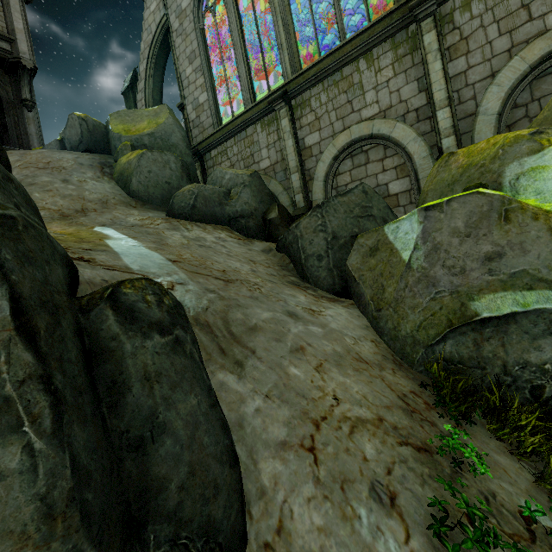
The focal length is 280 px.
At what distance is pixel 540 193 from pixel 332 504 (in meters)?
4.79

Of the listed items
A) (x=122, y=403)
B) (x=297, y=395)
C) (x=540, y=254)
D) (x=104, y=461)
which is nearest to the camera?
(x=104, y=461)

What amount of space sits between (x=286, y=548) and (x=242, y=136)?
13033 millimetres

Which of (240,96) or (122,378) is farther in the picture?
(240,96)

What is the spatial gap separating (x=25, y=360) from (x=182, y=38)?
59.7 ft

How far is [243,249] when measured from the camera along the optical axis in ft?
24.5

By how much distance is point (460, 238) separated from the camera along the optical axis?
158 inches

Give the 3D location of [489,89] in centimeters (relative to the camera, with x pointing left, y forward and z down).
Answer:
(-548, 709, -480)

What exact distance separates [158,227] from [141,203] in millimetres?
2991

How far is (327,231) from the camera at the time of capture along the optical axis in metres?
6.59

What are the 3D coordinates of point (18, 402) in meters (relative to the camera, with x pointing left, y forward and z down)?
(0.94, 1.01, 0.46)

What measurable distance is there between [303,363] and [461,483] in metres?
1.76

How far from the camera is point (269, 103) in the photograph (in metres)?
10.4

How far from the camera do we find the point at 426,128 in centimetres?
810

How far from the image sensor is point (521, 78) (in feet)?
22.2

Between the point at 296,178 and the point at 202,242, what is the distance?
17.3 feet

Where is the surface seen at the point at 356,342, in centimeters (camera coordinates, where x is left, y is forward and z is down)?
(-119, 407, 99)

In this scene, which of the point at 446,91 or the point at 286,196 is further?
the point at 286,196

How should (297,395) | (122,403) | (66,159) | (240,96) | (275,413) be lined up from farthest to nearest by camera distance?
(240,96) > (66,159) > (297,395) > (275,413) > (122,403)

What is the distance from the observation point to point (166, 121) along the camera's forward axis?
40.7 feet

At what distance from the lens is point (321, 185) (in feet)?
33.1

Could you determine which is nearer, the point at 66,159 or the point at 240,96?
the point at 66,159

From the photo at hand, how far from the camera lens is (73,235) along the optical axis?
5.36 m
